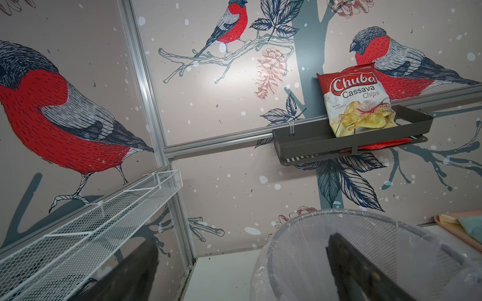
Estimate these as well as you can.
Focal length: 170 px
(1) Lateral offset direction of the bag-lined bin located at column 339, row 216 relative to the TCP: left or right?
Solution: right
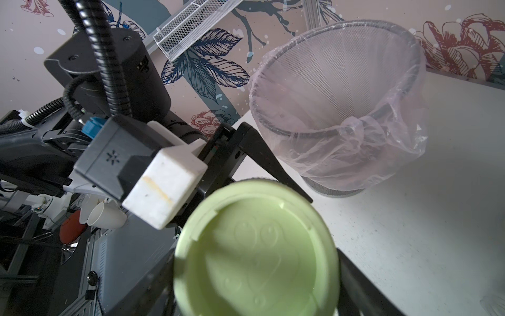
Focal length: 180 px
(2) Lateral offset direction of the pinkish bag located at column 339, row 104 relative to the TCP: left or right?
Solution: right
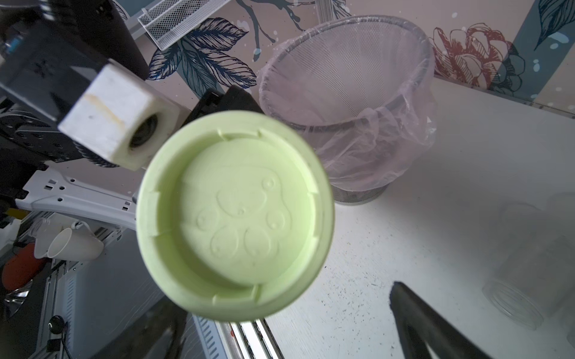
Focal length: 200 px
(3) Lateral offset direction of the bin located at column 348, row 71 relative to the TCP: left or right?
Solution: right
